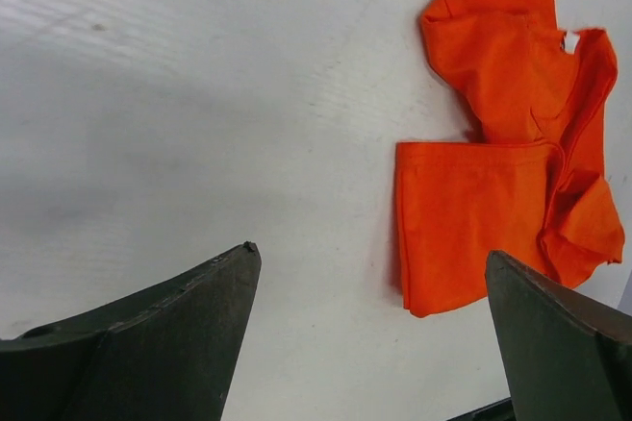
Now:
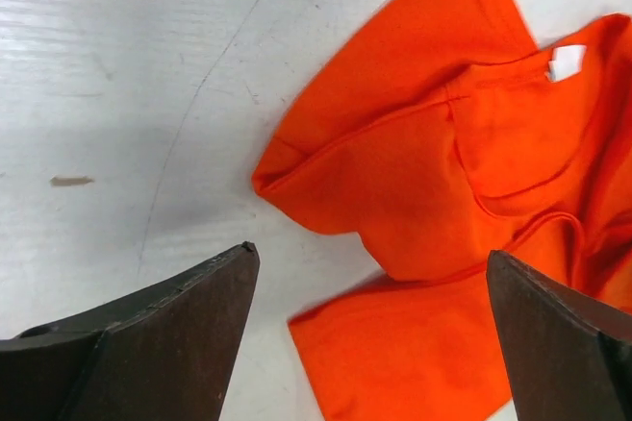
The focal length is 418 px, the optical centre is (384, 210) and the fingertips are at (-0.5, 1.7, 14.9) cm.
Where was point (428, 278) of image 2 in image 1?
[489, 141]
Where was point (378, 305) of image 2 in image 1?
[452, 153]
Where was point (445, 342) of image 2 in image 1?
[487, 200]
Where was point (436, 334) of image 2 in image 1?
[482, 191]
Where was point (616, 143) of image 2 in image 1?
[583, 114]
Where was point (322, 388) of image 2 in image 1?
[405, 207]
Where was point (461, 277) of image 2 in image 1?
[510, 146]
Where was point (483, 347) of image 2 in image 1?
[508, 214]
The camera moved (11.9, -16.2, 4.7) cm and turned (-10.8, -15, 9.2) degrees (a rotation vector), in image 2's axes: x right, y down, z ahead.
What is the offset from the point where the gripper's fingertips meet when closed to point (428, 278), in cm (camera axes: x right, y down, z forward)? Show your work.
In image 1: (489, 141)
Lens distortion: small
Corrected for the turn = (489, 141) rotated by (10.8, 15, -9.2) degrees = (605, 15)
Disparity in y = 15 - 278 = -263 px
Pixels from centre = 15 - 210 = -195 px
Depth = (focal length * move down - pixels from centre * move ahead) / disparity = (418 * (-16.2) - (-195) * 4.7) / (-263) = (-6771.6 - (-916.5)) / (-263) = -5855.1 / (-263) = 22.3 cm
Right of the camera = (x - centre x) * depth / focal length = (428 - 384) * 22.3 / 418 = 2.3 cm
Down from the camera = (y - centre y) * depth / focal length = (278 - 210) * 22.3 / 418 = 3.6 cm
From the fingertips = (right, down, depth) - fingertips = (2.3, 3.6, 22.3) - (-0.5, 1.7, 14.9) = (2.8, 1.9, 7.4) cm
If I closed now, would that point be between the fingertips? no
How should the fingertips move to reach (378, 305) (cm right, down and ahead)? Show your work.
In image 1: (452, 153)
Lens distortion: small
Corrected for the turn = (452, 153) rotated by (10.8, 15, -9.2) degrees = (560, 40)
Disparity in y = 40 - 305 = -265 px
Pixels from centre = 40 - 210 = -170 px
Depth = (focal length * move down - pixels from centre * move ahead) / disparity = (418 * (-16.2) - (-170) * 4.7) / (-265) = (-6771.6 - (-799)) / (-265) = -5972.6 / (-265) = 22.5 cm
Right of the camera = (x - centre x) * depth / focal length = (378 - 384) * 22.5 / 418 = -0.3 cm
Down from the camera = (y - centre y) * depth / focal length = (305 - 210) * 22.5 / 418 = 5.1 cm
From the fingertips = (right, down, depth) - fingertips = (-0.3, 5.1, 22.5) - (-0.5, 1.7, 14.9) = (0.2, 3.4, 7.6) cm
If I closed now, would that point be between the fingertips? no
